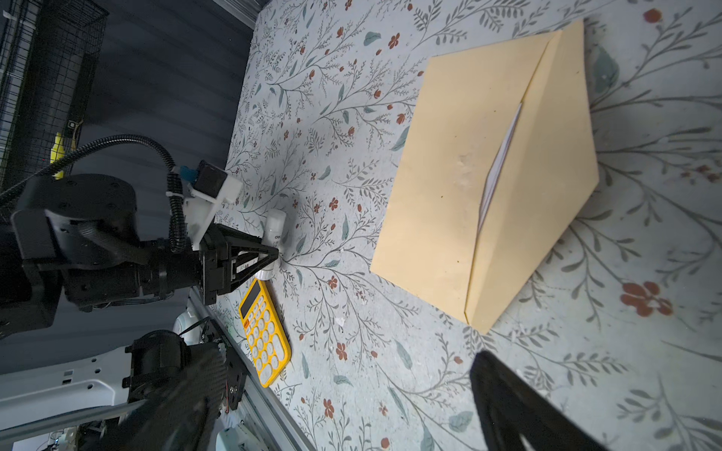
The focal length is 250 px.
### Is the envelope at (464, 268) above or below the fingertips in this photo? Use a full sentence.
The envelope at (464, 268) appears above the fingertips in the photo.

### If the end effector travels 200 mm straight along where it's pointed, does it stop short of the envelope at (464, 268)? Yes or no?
no

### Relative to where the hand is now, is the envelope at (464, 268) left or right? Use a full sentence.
Relative to the end effector, the envelope at (464, 268) falls on the right.

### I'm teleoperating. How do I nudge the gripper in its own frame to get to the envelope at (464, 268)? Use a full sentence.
The TCP reaches the envelope at (464, 268) after a tool-frame translation of 98 mm to the right, 39 mm down and 106 mm forward.

